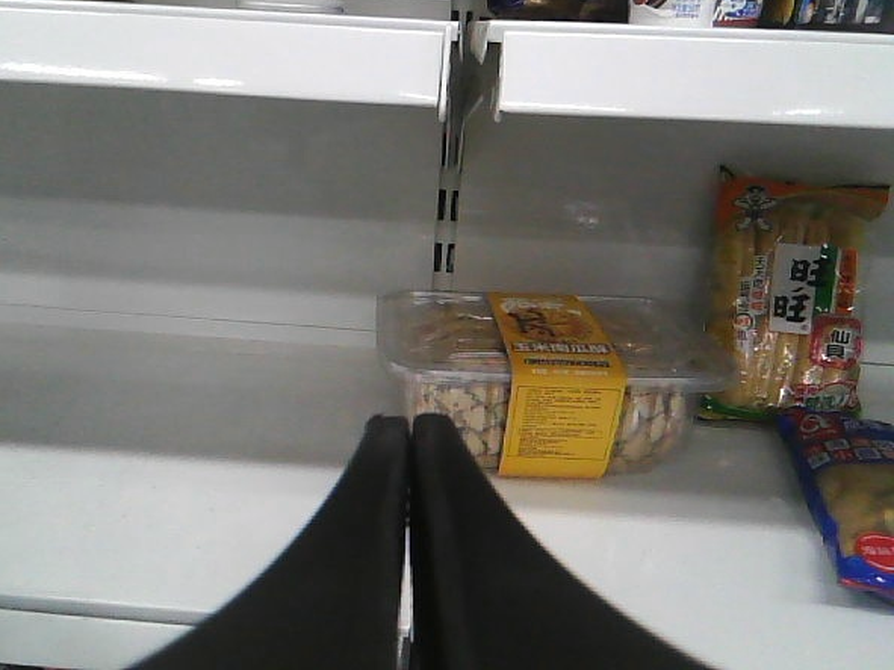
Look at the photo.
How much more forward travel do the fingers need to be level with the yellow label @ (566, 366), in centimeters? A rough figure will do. 32 cm
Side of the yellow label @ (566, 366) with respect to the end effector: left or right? right
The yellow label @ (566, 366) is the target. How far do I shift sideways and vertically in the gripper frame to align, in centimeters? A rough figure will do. right 10 cm and down 15 cm
